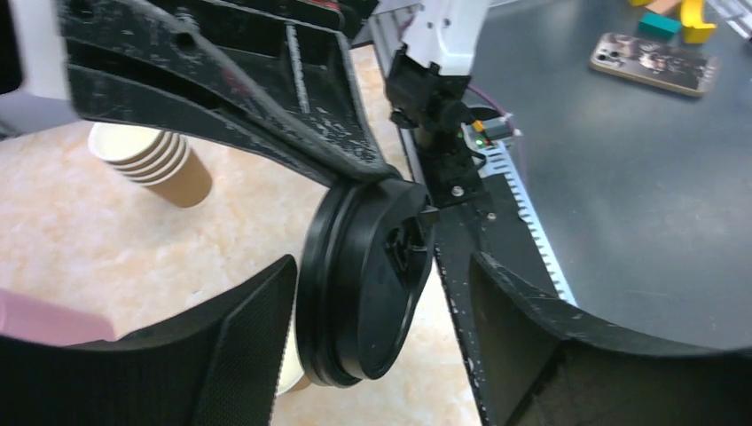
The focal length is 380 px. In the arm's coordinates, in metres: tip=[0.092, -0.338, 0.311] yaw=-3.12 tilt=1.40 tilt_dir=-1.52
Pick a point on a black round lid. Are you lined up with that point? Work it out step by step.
Black round lid: at (366, 261)
Spot straight below the gripper: (382, 262)
Offset right in the image ≈ 0.000 m
Offset up in the image ≈ -0.012 m
Image right, in the arm's axes = (cos(yaw), sin(yaw)) = (cos(-3.12), sin(-3.12)) = (-1.000, -0.022)
Image up, in the arm's axes = (-sin(yaw), cos(yaw)) = (0.022, -1.000)
Move = offset right · image right + offset up · image up = 0.000 · (-1.000, -0.022) + (-0.012) · (0.022, -1.000) = (0.000, 0.012) m
New position = tip + move = (0.092, -0.338) + (0.000, 0.012) = (0.092, -0.326) m
Distance to move = √(0.000² + 0.012²) = 0.012 m
Lined up (within 0.02 m)? 0.012 < 0.02, so yes
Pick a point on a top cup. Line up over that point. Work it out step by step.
Top cup: at (121, 144)
Spot straight below the gripper: (382, 262)
Offset right in the image ≈ -0.323 m
Offset up in the image ≈ 0.221 m
Image right, in the arm's axes = (cos(yaw), sin(yaw)) = (cos(-3.12), sin(-3.12)) = (-1.000, -0.022)
Image up, in the arm's axes = (-sin(yaw), cos(yaw)) = (0.022, -1.000)
Move = offset right · image right + offset up · image up = -0.323 · (-1.000, -0.022) + 0.221 · (0.022, -1.000) = (0.328, -0.214) m
New position = tip + move = (0.092, -0.338) + (0.328, -0.214) = (0.420, -0.552) m
Distance to move = √(0.328² + (-0.214)²) = 0.392 m
Lined up before moving (within 0.02 m)? 0.392 ≥ 0.02, so no
